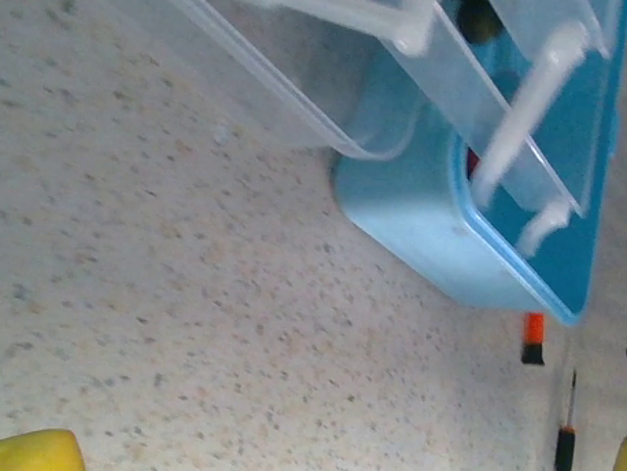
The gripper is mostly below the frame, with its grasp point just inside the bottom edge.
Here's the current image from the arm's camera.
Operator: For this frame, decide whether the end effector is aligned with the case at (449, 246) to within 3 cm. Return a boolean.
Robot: false
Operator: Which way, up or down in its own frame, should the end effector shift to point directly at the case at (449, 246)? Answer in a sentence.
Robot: For pointing at the case at (449, 246), the required vertical shift in the gripper's frame is down.
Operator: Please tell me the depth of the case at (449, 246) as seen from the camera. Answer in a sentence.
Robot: Along the camera's viewing axis, the case at (449, 246) is 24 cm out.
